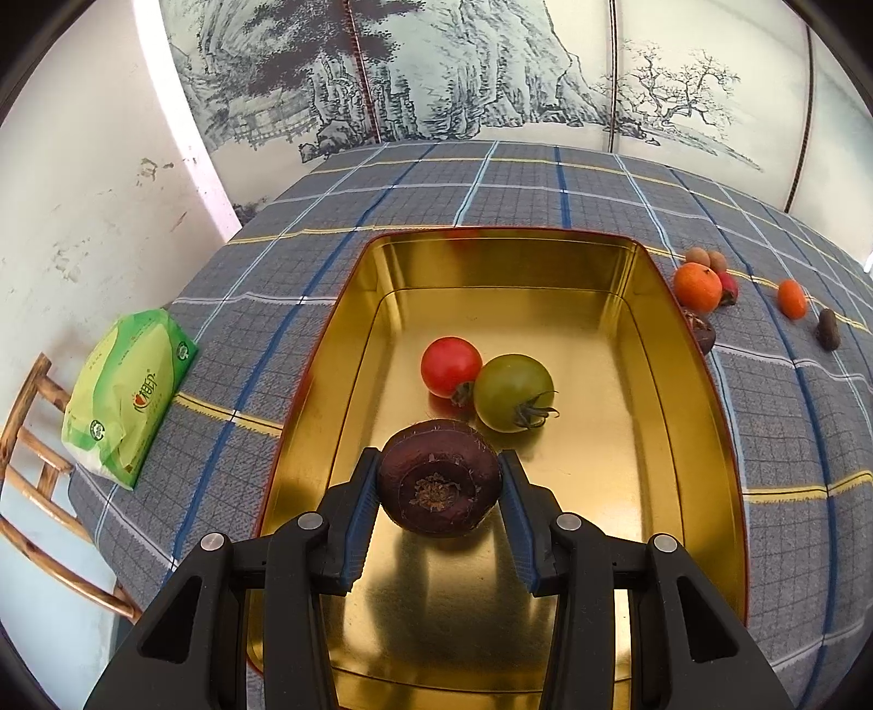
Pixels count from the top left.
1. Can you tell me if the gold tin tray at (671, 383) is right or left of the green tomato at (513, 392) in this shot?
Right
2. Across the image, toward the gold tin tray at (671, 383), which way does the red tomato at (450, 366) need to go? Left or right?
Right
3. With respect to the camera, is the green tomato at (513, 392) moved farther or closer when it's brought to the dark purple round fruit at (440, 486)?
Closer
